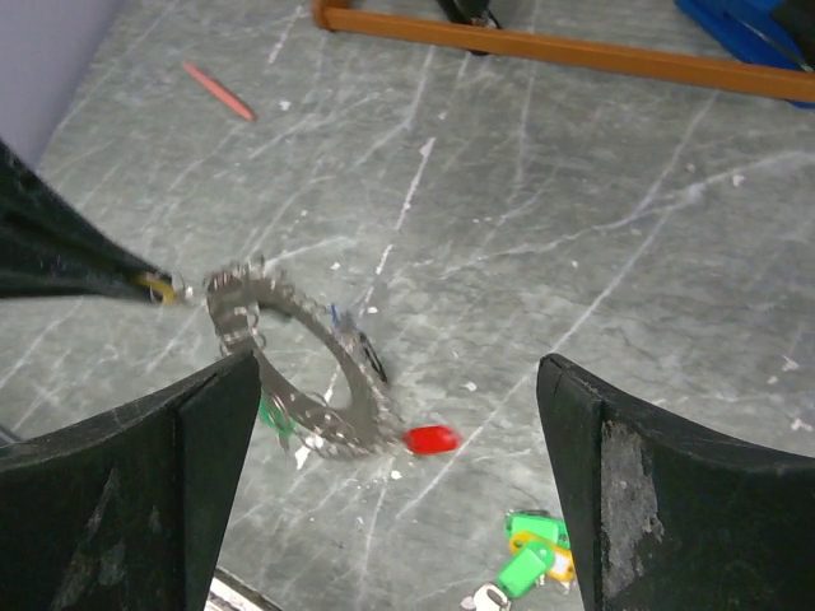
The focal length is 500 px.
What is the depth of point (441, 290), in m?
0.437
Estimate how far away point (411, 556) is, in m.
0.388
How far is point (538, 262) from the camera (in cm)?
42.0
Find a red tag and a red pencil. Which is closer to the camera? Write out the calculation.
Red tag: at (425, 439), depth ≈ 40.5 cm
Red pencil: at (208, 82), depth ≈ 57.8 cm
Comparison: 40.5 < 57.8
Closer to the camera: red tag
